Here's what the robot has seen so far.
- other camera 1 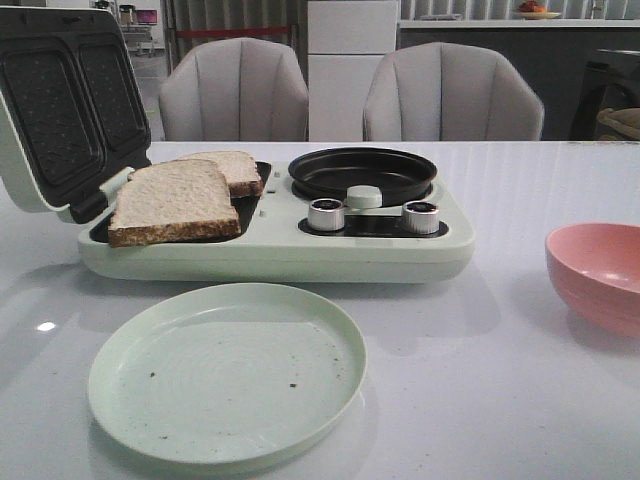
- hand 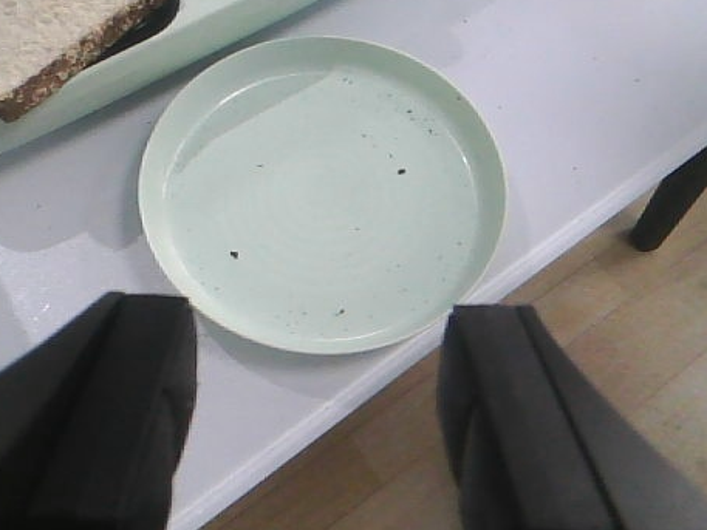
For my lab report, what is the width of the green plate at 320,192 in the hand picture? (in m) 0.184 m
